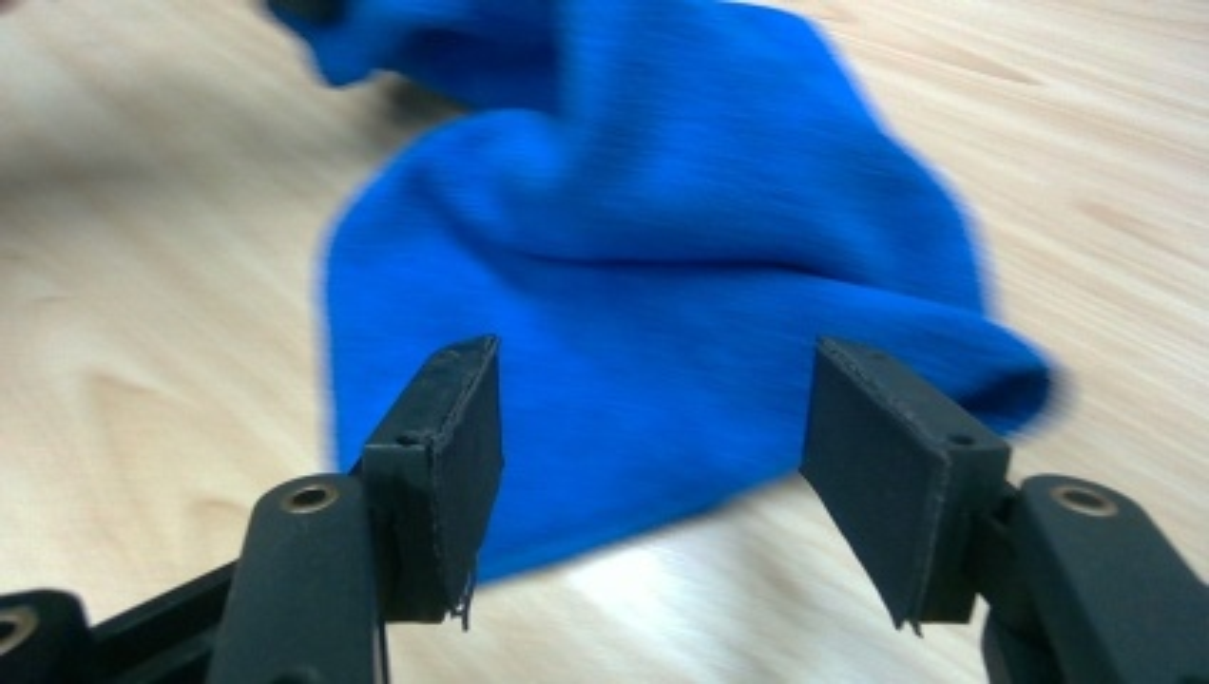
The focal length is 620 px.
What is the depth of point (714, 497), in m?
0.138
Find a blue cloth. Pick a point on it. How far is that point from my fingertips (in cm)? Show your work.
Where the fingertips would meet: pixel (652, 377), depth ≈ 11.2 cm
Blue cloth: pixel (668, 215), depth ≈ 15.2 cm
Forward = object depth - fingertip depth = 15.2 - 11.2 = 4.0 cm
Right of the fingertips ≈ 0.7 cm
Down from the fingertips ≈ -3.7 cm
Total distance = sqrt(forward^2 + right^2 + down^2) = sqrt(4.0^2 + 0.7^2 + (-3.7)^2) = 5.5 cm
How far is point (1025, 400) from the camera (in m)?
0.133
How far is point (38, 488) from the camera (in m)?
0.150
